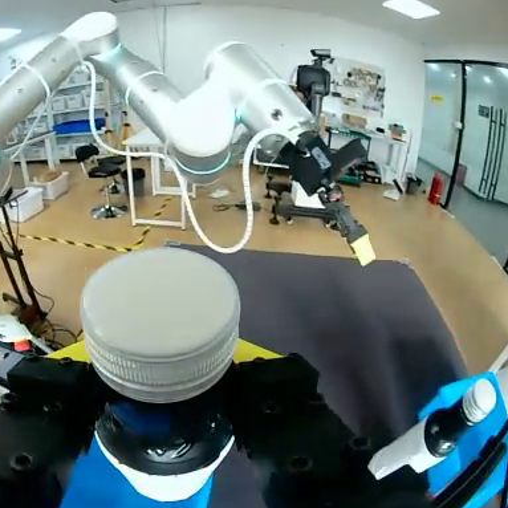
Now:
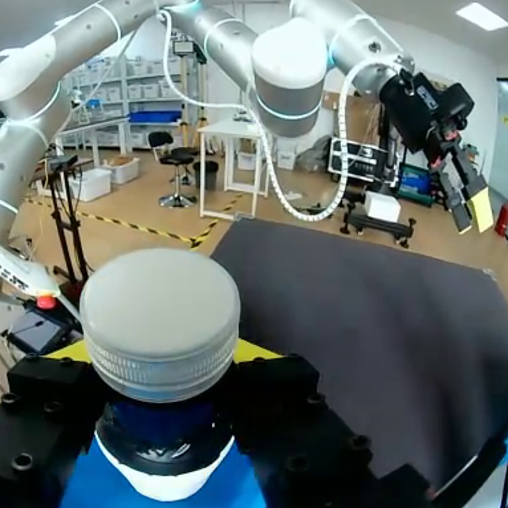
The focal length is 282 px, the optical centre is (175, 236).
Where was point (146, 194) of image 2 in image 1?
[78, 207]
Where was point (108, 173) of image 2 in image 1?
[39, 190]
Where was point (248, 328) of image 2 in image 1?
hidden
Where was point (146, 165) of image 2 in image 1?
[75, 177]
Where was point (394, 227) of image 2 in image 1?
[323, 212]
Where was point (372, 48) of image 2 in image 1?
[274, 115]
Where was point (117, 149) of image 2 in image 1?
[45, 162]
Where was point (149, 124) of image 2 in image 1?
[74, 134]
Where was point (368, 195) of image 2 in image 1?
[293, 185]
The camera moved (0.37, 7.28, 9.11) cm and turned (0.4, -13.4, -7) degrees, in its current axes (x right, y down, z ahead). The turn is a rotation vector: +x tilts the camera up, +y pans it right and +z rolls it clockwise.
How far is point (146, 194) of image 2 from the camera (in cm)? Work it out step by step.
Match in image 1: (78, 207)
Lens distortion: small
Without the rotation = (78, 207) rotated by (-0.4, 13.4, 7) degrees = (151, 203)
Disparity in y = 203 − 194 = 9 px, too small to triangulate
Depth by eye ≈ 279.8 cm
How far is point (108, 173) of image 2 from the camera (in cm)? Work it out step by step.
Match in image 1: (39, 190)
Lens distortion: too large to triangulate
Depth by eye ≈ 279.0 cm
